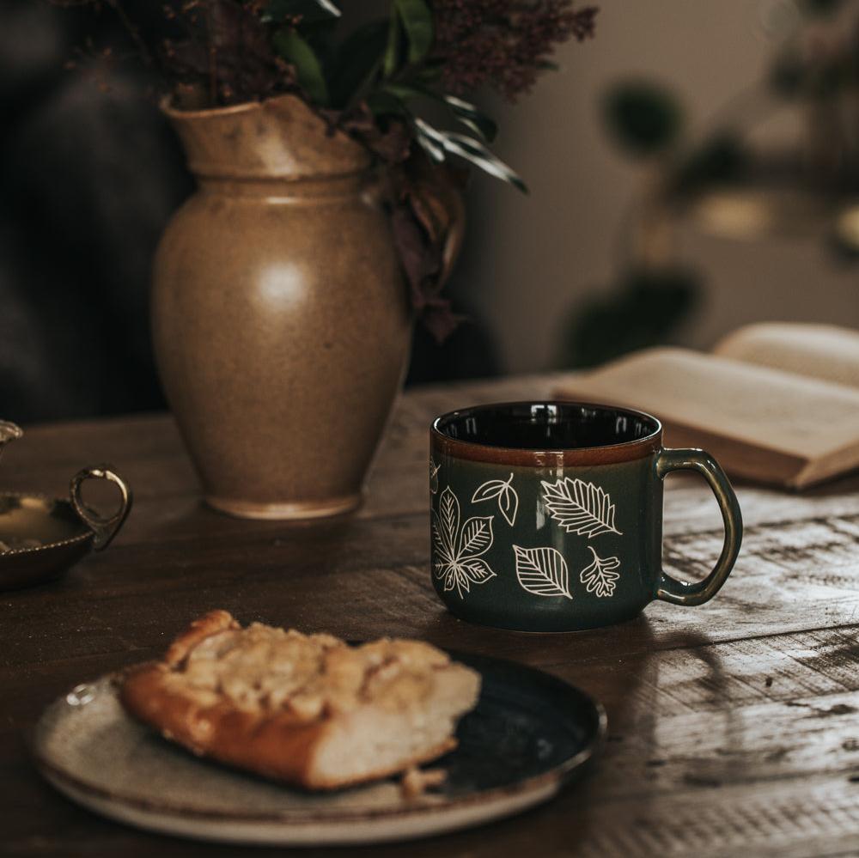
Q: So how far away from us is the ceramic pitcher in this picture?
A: Looks like 1140 mm.
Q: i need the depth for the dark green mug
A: Roughly 941 mm from the viewpoint.
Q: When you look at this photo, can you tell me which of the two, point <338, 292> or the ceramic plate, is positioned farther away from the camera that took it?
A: point <338, 292>
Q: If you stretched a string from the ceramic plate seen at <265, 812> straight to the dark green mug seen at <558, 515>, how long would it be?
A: Somewhere around 252 mm.
